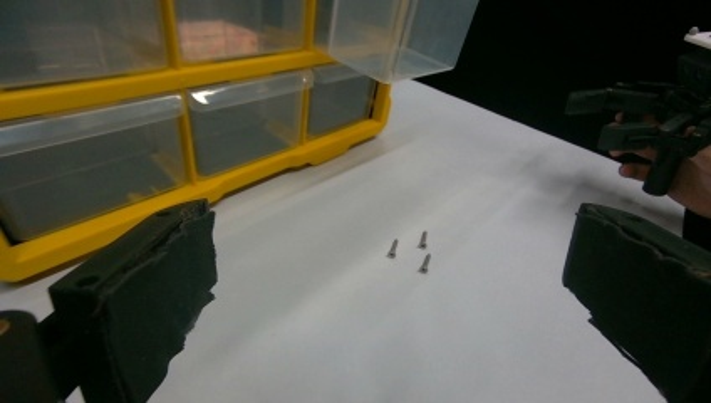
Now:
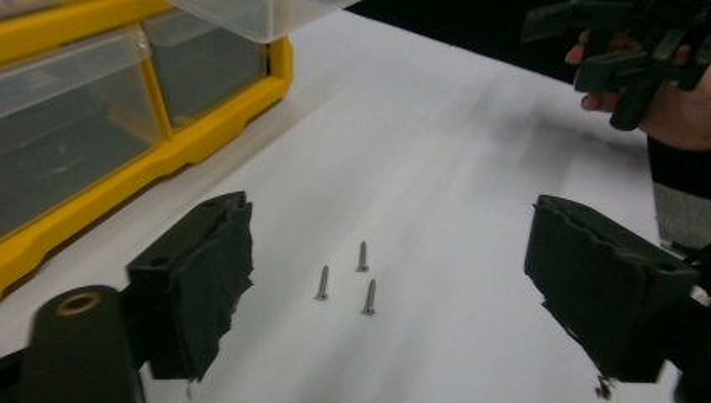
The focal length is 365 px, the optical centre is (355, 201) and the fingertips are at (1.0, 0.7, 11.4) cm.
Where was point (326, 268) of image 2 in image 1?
[396, 240]
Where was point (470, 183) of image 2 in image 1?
[513, 214]
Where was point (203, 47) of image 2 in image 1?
[330, 96]
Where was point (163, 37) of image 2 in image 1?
[320, 78]
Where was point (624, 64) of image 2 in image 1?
[637, 132]
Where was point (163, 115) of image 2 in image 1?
[304, 127]
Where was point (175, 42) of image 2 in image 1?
[326, 81]
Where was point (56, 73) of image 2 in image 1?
[269, 86]
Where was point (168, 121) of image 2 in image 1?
[305, 132]
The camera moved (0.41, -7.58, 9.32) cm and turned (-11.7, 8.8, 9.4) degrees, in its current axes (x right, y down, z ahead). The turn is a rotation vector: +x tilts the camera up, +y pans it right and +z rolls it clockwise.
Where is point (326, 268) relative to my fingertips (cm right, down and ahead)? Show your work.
Match in image 1: (396, 240)
Lens distortion: small
Corrected for the turn = (396, 240) rotated by (11.7, -8.8, -9.4) degrees = (339, 163)
Disparity in y = 163 - 268 = -105 px
Pixels from centre = 163 - 201 = -38 px
Depth = (focal length · move down - pixels from centre · move ahead) / disparity = (365 · (-7.58) - (-38) · 9.32) / (-105) = (-2766.7 - (-354.16)) / (-105) = -2412.54 / (-105) = 23.0 cm
Right of the camera = (x - centre x) · depth / focal length = (326 - 355) · 23.0 / 365 = -1.8 cm
Down from the camera = (y - centre y) · depth / focal length = (268 - 201) · 23.0 / 365 = 4.2 cm
Offset = (right, down, depth) - fingertips = (-1.8, 4.2, 23.0) - (1.0, 0.7, 11.4) = (-2.8, 3.5, 11.6) cm
Is that point where the fingertips would close? no
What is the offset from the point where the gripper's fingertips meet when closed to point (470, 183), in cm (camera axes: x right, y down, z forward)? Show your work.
Match in image 1: (513, 214)
Lens distortion: small
Corrected for the turn = (513, 214) rotated by (11.7, -8.8, -9.4) degrees = (447, 119)
Disparity in y = 119 - 183 = -64 px
Pixels from centre = 119 - 201 = -82 px
Depth = (focal length · move down - pixels from centre · move ahead) / disparity = (365 · (-7.58) - (-82) · 9.32) / (-64) = (-2766.7 - (-764.24)) / (-64) = -2002.46 / (-64) = 31.3 cm
Right of the camera = (x - centre x) · depth / focal length = (470 - 355) · 31.3 / 365 = 9.9 cm
Down from the camera = (y - centre y) · depth / focal length = (183 - 201) · 31.3 / 365 = -1.5 cm
Offset = (right, down, depth) - fingertips = (9.9, -1.5, 31.3) - (1.0, 0.7, 11.4) = (8.9, -2.2, 19.9) cm
Is that point where the fingertips would close? no
